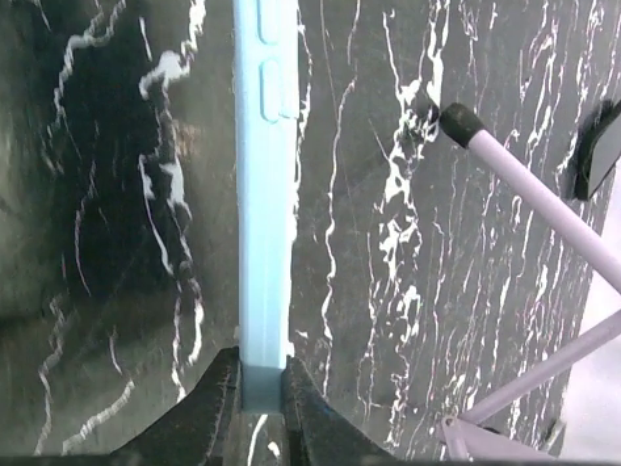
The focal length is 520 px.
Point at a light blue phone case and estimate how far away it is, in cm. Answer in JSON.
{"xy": [265, 5], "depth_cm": 9.5}
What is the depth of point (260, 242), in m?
0.114
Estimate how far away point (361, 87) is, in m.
0.254
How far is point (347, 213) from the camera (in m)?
0.269
